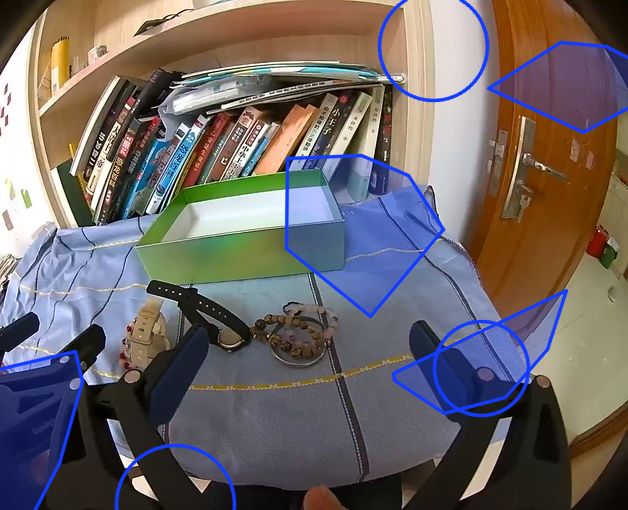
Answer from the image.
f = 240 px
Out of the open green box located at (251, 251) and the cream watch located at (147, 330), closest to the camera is the cream watch.
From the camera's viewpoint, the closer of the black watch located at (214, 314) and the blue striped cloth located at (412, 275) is the black watch.
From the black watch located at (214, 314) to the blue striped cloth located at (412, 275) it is 9.4 inches.
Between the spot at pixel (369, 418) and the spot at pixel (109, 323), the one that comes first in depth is the spot at pixel (369, 418).
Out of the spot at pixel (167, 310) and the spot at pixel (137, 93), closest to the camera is the spot at pixel (167, 310).
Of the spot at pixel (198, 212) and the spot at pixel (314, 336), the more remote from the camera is the spot at pixel (198, 212).
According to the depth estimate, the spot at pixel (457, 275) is 10.8 inches from the camera.
